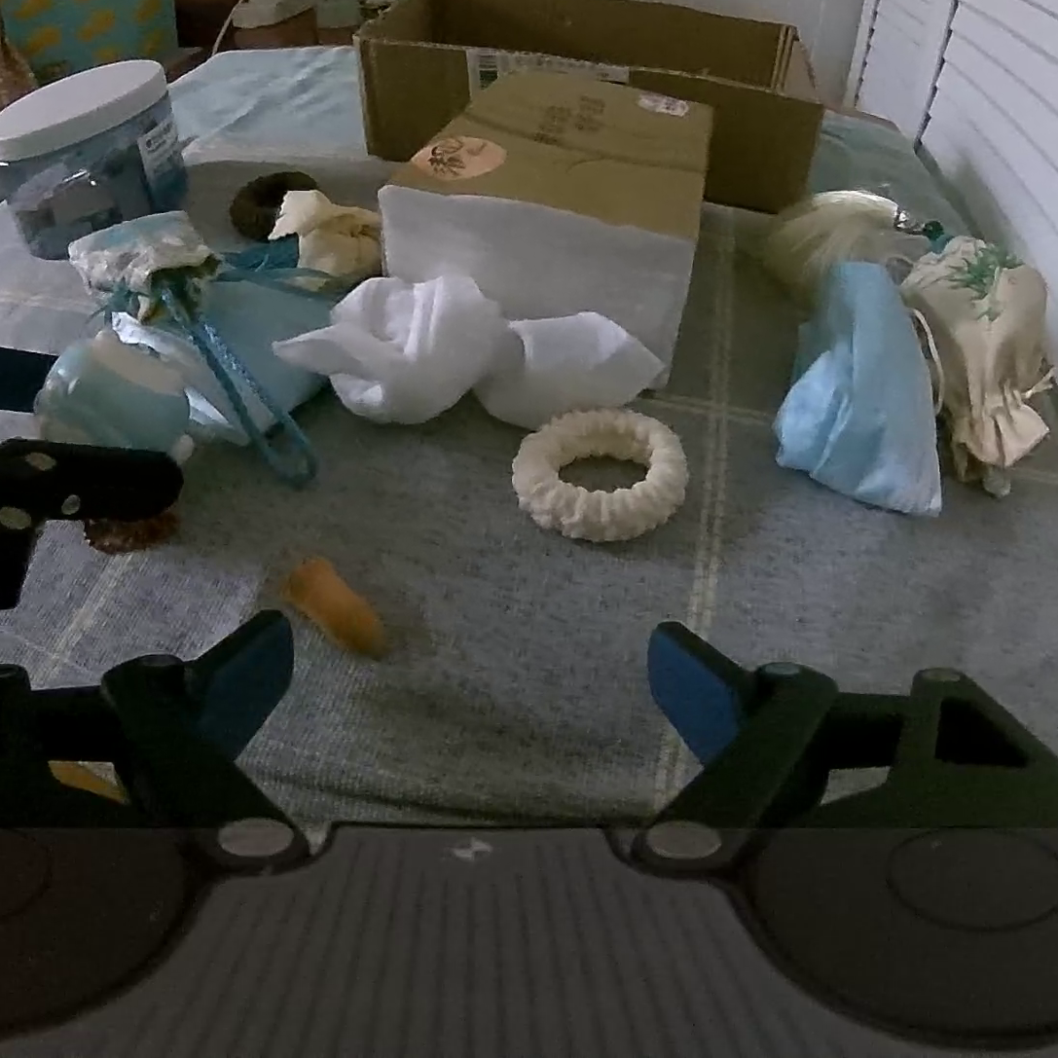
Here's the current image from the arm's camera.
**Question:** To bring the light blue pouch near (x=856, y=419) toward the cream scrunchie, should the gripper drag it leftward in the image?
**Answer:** Yes.

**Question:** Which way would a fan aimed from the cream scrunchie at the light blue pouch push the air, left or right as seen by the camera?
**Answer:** Right.

